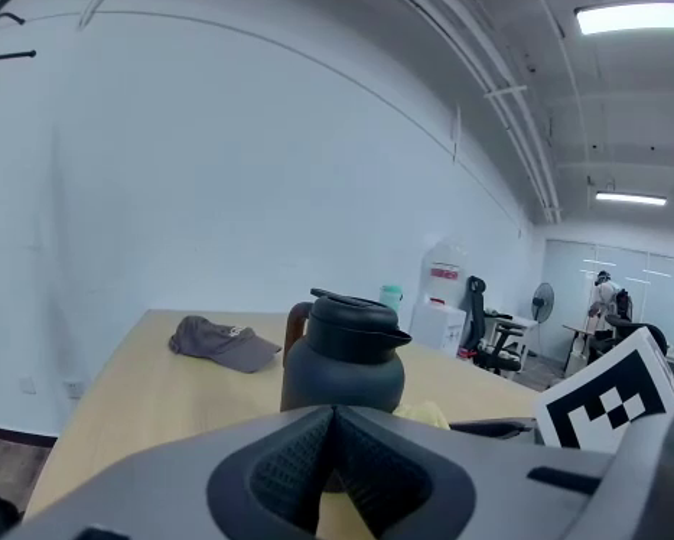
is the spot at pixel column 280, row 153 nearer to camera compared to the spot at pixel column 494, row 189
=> Yes
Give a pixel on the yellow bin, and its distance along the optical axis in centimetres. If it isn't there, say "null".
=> null
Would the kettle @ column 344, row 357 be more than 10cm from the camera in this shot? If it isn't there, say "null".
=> Yes
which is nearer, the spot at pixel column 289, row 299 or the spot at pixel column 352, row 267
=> Of the spot at pixel column 289, row 299 and the spot at pixel column 352, row 267, the lower depth value goes to the spot at pixel column 289, row 299.
